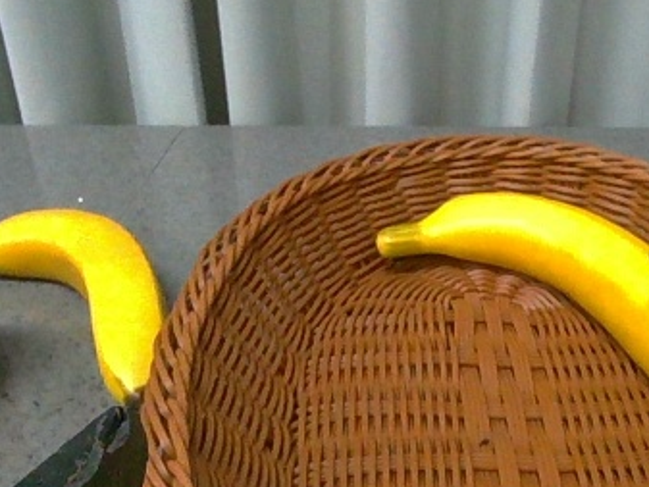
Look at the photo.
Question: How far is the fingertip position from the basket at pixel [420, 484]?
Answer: It's 19.3cm.

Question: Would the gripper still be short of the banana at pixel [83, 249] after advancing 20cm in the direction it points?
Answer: yes

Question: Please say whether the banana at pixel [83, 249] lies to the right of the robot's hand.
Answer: no

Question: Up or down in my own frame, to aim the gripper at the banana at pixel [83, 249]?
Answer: Go down.

